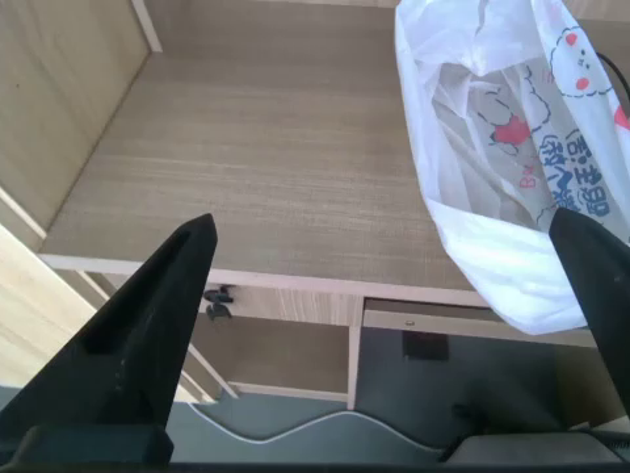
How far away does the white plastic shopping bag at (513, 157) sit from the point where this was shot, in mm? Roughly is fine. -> 462 millimeters
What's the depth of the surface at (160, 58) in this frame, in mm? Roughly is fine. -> 590 millimeters
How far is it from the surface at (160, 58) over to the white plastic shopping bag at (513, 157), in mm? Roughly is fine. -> 466 millimeters
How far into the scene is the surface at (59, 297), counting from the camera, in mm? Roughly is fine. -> 521 millimeters
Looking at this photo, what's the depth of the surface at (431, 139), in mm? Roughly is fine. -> 355 millimeters
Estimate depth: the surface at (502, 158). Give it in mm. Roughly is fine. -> 461 millimeters
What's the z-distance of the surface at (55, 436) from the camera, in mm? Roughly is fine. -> 65 millimeters
